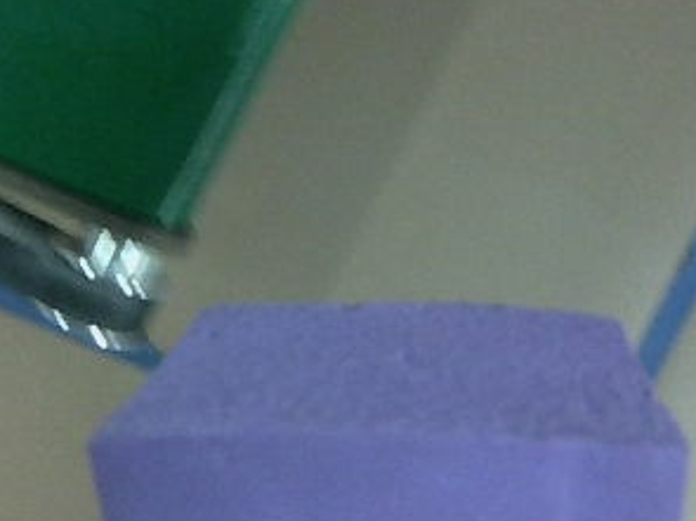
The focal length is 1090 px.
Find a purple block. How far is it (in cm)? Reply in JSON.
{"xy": [376, 503], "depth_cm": 11.6}
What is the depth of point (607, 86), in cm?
30.5
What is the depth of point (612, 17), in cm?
30.3
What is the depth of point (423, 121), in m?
0.30
